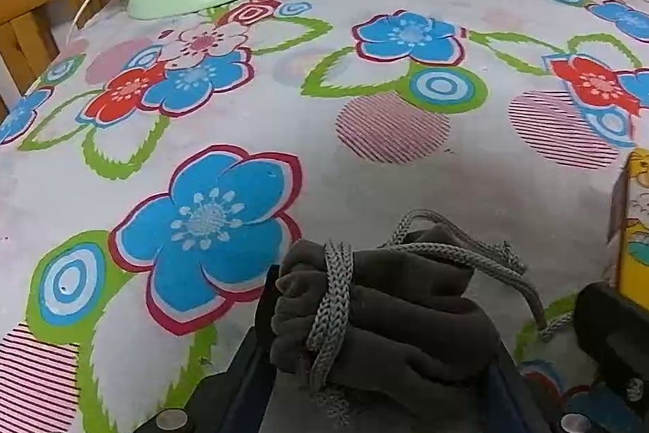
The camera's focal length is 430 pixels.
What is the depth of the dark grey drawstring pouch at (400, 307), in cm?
10.4
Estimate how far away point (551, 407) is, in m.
0.076
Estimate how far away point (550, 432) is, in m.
0.068
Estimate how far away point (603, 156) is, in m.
0.183
